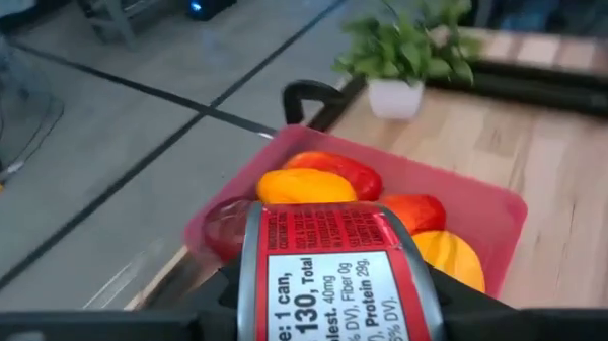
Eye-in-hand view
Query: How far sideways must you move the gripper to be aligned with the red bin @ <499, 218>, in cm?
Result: It comes to 17.0 centimetres right.
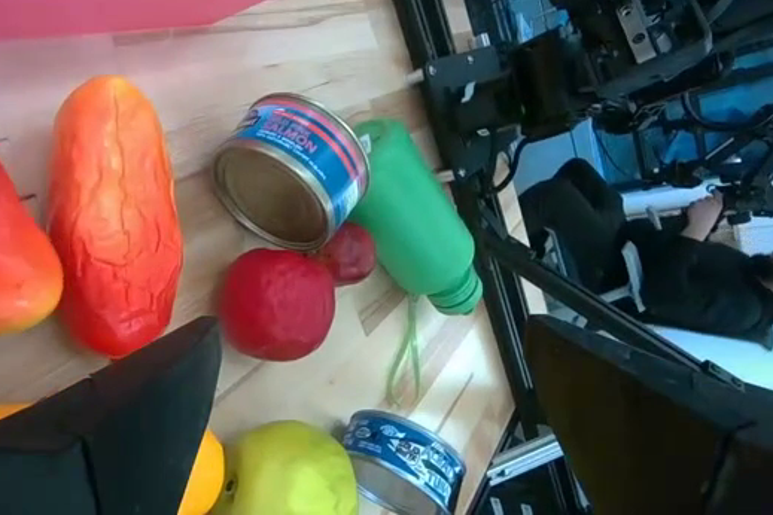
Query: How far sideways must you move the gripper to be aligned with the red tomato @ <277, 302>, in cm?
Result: It comes to 4.0 centimetres left.
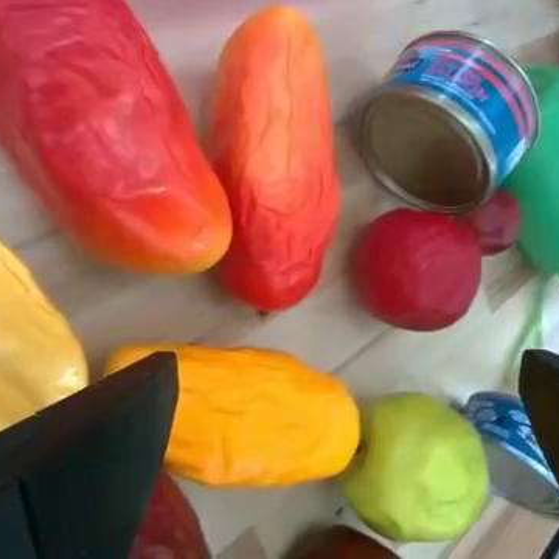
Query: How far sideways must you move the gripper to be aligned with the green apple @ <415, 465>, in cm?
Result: It comes to 3.8 centimetres right.
